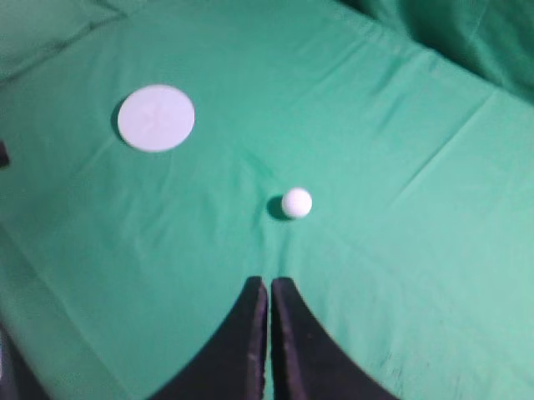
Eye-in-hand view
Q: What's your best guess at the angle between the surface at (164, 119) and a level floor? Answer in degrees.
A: 6
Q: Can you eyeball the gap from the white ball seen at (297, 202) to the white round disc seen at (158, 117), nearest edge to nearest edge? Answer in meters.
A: 0.20
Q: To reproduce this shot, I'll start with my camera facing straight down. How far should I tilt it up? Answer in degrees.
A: 28
